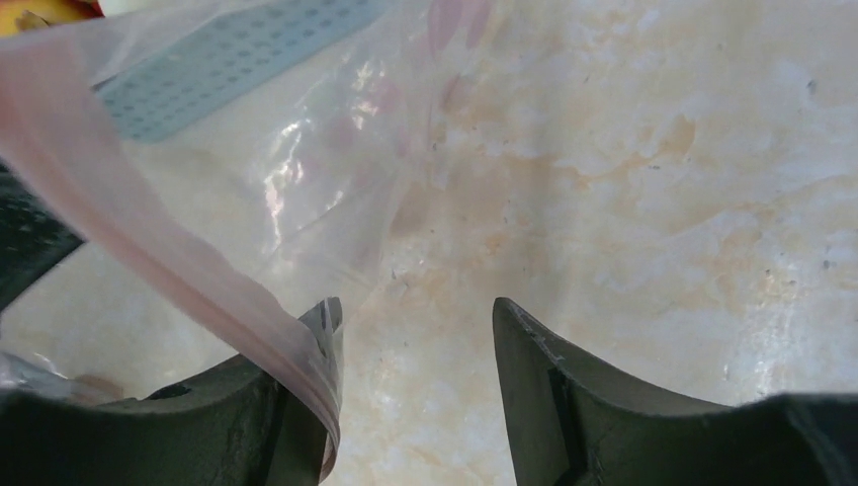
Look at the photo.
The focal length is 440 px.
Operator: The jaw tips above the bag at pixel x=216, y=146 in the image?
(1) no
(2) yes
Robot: 1
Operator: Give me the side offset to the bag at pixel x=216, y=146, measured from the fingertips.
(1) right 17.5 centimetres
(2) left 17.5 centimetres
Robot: 2
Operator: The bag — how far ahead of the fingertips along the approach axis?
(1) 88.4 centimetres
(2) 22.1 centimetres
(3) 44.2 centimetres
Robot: 2
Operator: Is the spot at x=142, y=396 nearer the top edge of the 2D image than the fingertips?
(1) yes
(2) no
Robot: 2
